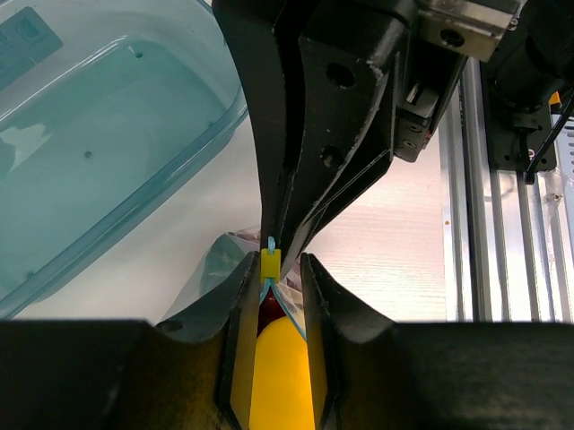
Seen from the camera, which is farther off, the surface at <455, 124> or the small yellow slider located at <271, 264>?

The surface at <455, 124>

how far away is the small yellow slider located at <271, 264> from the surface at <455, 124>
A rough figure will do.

13 in

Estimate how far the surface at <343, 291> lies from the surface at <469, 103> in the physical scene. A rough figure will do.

15 in

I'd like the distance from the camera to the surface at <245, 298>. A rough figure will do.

4 in

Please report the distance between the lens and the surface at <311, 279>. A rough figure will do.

5 in

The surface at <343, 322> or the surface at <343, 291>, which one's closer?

The surface at <343, 322>

